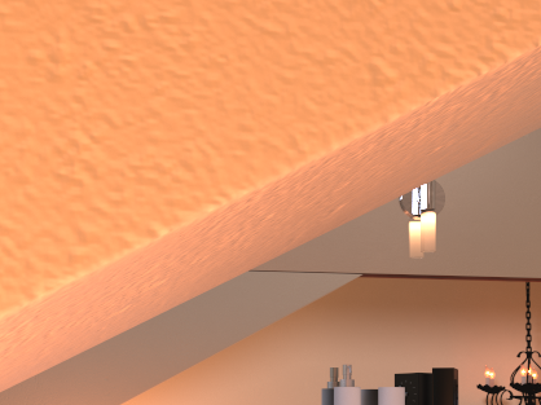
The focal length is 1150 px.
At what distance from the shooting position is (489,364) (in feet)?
10.6

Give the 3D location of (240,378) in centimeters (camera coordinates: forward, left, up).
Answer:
(314, 8, -48)

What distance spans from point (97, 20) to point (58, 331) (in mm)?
132

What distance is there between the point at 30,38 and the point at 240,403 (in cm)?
286

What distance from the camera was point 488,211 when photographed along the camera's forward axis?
3335mm

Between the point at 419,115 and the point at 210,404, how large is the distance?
283 centimetres

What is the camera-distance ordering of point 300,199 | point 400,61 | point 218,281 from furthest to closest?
1. point 218,281
2. point 300,199
3. point 400,61

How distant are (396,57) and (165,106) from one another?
0.23 feet

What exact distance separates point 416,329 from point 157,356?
0.73 meters

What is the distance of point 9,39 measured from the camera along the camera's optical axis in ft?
1.06

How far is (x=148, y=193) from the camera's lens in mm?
319

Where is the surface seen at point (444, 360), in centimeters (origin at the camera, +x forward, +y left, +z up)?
(322, -50, -45)

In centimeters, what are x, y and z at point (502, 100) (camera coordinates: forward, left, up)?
(44, -9, 4)

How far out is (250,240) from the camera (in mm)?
457

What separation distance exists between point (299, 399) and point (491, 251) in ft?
2.33

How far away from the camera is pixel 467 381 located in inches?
127

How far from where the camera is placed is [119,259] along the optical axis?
1.04 ft

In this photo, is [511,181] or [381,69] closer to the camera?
[381,69]

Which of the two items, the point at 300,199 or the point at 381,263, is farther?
the point at 381,263

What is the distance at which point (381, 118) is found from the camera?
33 cm

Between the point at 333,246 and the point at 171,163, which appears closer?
the point at 171,163

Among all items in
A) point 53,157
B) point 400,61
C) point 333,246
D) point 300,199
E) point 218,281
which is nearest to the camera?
point 53,157

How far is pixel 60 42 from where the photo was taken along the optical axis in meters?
0.33
